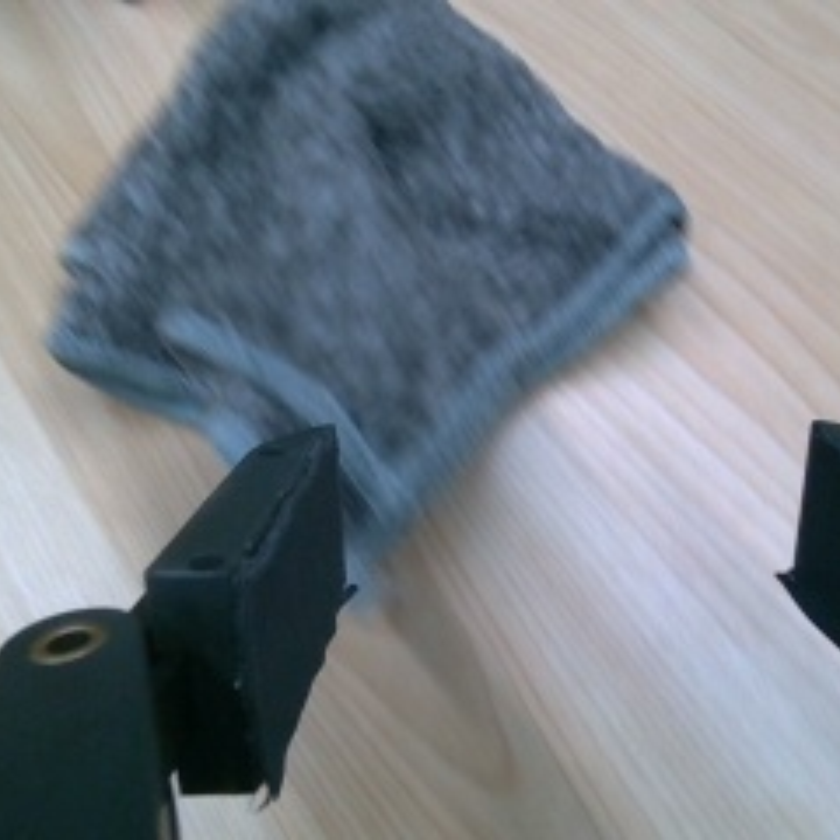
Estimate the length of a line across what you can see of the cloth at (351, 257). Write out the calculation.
Physical size ≈ 11.8 cm
Edge pixels: (163, 113), (526, 392)
Size in the image = √((526 − 163)² + (392 − 113)²) = 458 px
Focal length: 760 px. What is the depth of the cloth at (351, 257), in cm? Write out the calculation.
Depth = focal length × physical size ÷ size in the image = 760 × 11.8 ÷ 458 = 19.6 cm
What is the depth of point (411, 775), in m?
0.140
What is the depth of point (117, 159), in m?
0.202
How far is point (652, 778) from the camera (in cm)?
14.6
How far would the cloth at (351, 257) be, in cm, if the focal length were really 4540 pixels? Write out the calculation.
Depth = focal length × physical size ÷ size in the image = 4540 × 11.8 ÷ 458 = 117.0 cm
